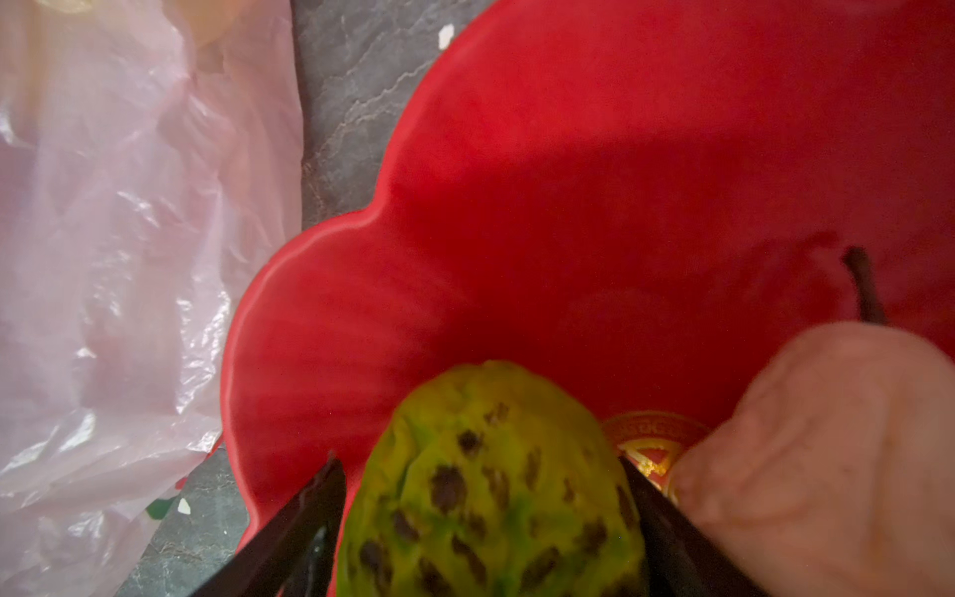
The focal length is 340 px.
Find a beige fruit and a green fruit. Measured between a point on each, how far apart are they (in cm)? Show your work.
Beige fruit: pixel (827, 439), depth ≈ 6.9 cm
Green fruit: pixel (490, 491), depth ≈ 6.4 cm
Gap in the image plane ≈ 7.0 cm
Depth gap = 6.9 - 6.4 = 0.5 cm
Total distance = sqrt(gap in the image plane^2 + depth gap^2) = sqrt(7.0^2 + 0.5^2) = 7.0 cm
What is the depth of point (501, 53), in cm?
6.7
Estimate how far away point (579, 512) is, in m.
0.063
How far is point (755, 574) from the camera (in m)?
0.064
